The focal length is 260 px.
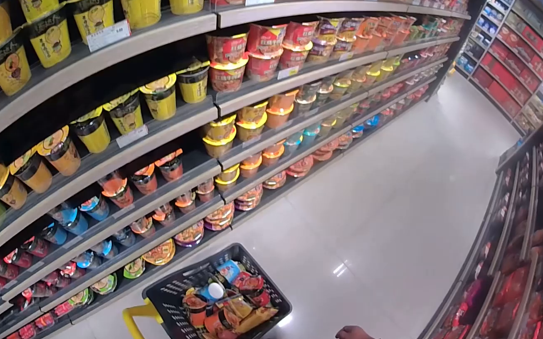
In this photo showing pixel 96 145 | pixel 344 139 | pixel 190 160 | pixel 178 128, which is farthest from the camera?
pixel 344 139

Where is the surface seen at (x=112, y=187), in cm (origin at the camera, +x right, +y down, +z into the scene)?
(-50.3, 5.6, 70.0)

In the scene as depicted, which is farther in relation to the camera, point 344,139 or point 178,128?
point 344,139

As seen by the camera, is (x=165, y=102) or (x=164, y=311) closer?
(x=165, y=102)

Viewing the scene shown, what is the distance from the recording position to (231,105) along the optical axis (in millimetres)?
741

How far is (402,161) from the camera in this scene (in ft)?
6.393

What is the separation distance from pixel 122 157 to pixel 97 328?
104.7 cm

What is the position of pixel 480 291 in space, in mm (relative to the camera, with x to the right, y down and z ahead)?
(1369, 800, 1118)

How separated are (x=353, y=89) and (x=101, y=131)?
1206mm

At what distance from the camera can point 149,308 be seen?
68.5 cm

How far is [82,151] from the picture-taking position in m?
0.545

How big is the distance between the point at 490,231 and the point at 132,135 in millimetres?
2581

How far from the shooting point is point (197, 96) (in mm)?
698

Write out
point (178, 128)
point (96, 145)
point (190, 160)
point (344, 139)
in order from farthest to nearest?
point (344, 139) → point (190, 160) → point (178, 128) → point (96, 145)

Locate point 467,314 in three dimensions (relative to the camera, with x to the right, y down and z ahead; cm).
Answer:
(121.5, 89.9, 104.0)

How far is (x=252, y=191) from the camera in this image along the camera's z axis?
1334 millimetres

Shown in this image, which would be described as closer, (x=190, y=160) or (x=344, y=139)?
(x=190, y=160)

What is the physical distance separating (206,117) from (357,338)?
0.750 meters

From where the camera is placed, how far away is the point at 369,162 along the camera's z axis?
1881 millimetres

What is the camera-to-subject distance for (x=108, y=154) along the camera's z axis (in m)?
0.590

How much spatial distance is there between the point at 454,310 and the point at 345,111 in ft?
4.975

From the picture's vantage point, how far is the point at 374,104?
1.742 metres

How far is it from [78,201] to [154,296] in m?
0.410
